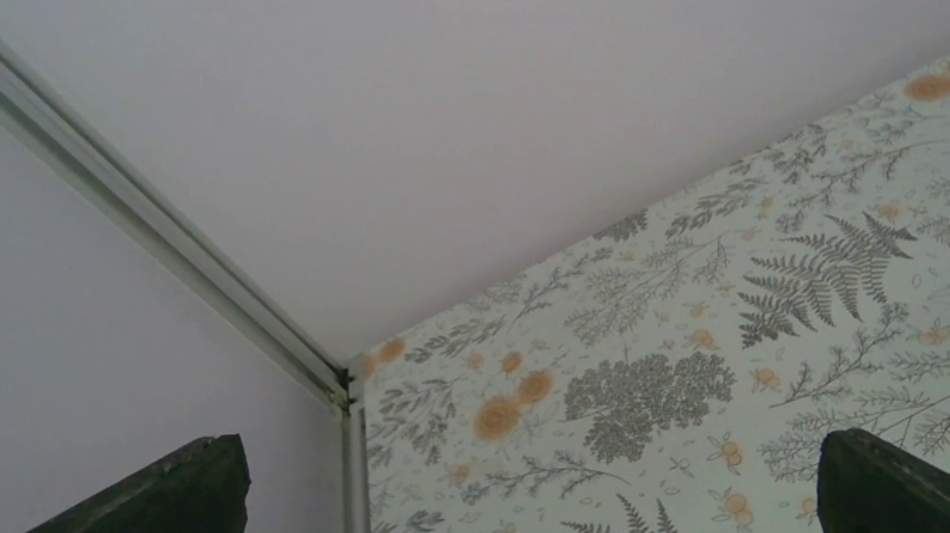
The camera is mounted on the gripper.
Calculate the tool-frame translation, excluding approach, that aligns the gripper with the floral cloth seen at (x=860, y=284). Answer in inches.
Right: 9.8 in / down: 5.6 in
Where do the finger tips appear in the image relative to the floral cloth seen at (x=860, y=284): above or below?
Below
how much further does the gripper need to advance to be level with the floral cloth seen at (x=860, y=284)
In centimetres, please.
~32.7 cm
